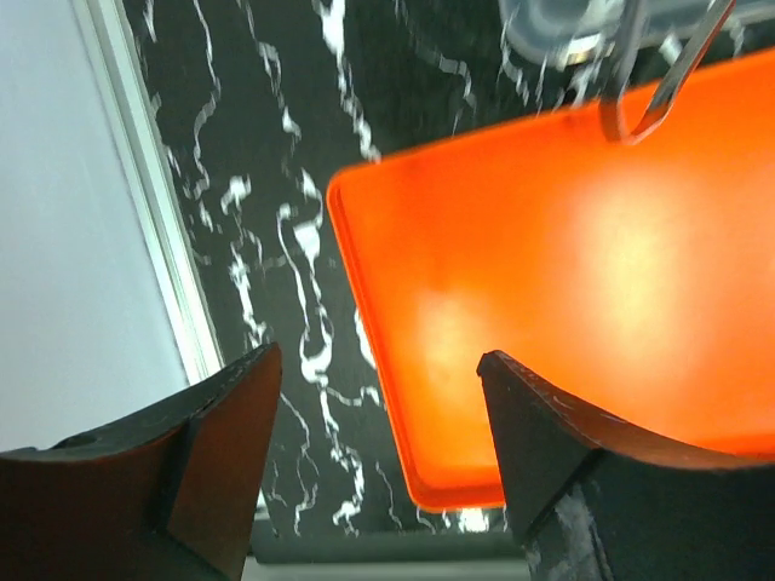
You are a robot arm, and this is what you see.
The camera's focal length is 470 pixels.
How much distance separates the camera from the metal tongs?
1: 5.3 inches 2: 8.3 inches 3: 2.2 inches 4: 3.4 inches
2

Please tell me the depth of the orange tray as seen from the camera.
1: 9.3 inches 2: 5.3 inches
1

